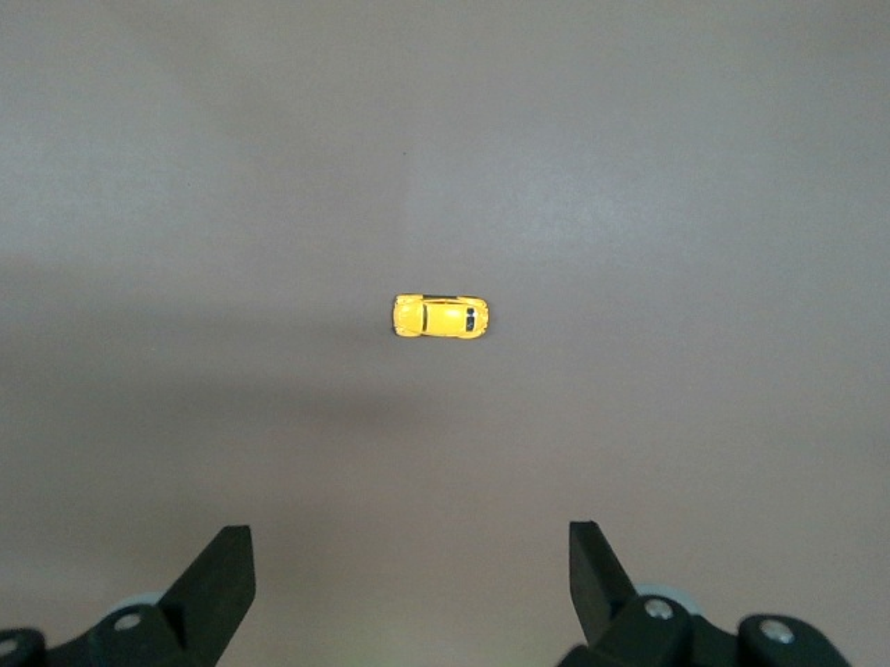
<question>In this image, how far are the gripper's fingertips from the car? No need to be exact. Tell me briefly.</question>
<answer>The car lies roughly 42 cm from the fingertips.</answer>
